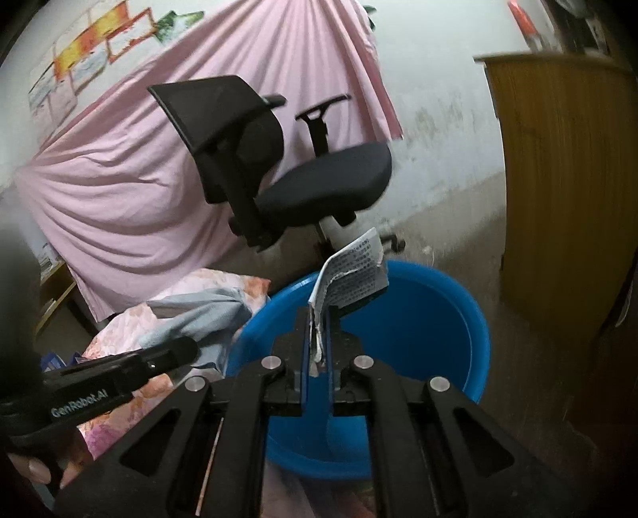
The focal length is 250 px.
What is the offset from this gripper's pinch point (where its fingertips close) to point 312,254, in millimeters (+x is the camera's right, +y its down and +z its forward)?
(-14, -36, 1086)

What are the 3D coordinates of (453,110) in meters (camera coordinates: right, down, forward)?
(0.798, -0.825, 1.057)

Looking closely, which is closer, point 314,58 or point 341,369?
point 341,369

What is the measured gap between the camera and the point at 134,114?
2.295 ft

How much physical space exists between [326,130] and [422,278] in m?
0.769

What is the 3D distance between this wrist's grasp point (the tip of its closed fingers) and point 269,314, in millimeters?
193

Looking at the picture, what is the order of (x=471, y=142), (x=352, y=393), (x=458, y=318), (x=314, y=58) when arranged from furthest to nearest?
(x=471, y=142) → (x=314, y=58) → (x=458, y=318) → (x=352, y=393)

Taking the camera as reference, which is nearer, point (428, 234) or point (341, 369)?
point (341, 369)

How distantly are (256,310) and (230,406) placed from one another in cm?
29.3

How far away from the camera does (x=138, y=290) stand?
97.3 centimetres

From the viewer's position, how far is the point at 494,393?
1.417ft

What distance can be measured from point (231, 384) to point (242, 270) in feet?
3.744

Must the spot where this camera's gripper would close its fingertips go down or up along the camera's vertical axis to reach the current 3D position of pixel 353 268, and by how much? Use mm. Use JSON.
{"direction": "up", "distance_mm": 29}

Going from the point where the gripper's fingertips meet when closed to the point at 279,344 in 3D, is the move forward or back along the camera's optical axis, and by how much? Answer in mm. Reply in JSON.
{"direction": "back", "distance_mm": 40}

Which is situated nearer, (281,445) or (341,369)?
(341,369)

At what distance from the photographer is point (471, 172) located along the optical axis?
1.257 m

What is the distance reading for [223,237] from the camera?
1.026 m

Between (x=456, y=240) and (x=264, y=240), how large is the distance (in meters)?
0.879

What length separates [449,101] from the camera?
103.1cm

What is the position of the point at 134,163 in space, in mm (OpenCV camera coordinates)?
(-767, -386, 783)

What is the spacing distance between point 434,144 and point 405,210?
41.2 centimetres

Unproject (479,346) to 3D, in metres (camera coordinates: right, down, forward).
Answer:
(0.143, 0.080, 0.166)

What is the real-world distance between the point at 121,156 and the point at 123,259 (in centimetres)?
48.1

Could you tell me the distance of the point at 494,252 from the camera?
83.1 centimetres

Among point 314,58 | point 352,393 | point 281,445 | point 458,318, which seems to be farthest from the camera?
point 314,58

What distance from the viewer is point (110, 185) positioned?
2.569ft

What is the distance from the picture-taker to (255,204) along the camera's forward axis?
514 millimetres
